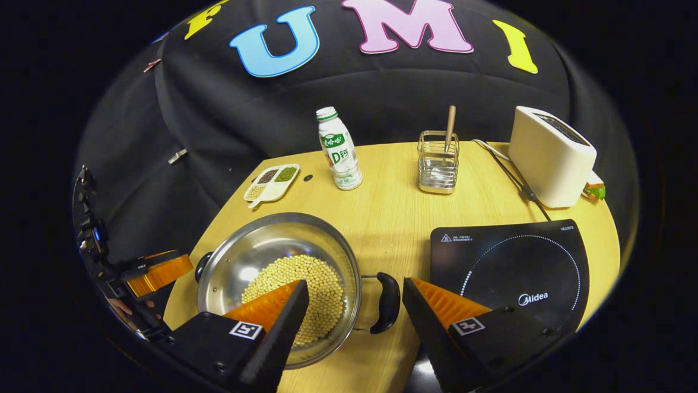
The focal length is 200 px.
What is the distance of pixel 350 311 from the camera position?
20.4cm

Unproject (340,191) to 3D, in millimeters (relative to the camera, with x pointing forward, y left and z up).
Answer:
(440, 20, 13)

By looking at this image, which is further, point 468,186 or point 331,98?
point 331,98

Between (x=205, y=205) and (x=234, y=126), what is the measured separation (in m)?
0.456

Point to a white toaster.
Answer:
(550, 157)

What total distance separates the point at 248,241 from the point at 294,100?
555 millimetres

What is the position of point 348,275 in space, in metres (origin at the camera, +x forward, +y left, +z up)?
(0.237, 0.002, -0.121)

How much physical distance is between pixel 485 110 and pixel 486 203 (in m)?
0.470

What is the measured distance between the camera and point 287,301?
0.104 m

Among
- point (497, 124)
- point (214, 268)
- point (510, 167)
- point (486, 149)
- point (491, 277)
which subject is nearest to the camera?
point (491, 277)

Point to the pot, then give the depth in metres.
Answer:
(256, 249), 0.301 metres

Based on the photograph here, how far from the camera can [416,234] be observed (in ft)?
0.975

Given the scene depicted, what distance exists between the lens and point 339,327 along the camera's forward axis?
19.0 cm

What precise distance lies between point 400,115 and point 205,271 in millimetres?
719

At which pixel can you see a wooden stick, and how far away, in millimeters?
(451, 122), 330 millimeters

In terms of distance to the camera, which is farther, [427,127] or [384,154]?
[427,127]

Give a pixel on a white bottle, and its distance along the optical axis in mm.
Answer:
(339, 149), 363 mm

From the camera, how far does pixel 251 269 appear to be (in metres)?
0.287

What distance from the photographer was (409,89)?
0.508 m

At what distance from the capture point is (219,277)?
0.801 feet

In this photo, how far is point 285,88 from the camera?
540mm

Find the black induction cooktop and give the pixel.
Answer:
(506, 262)
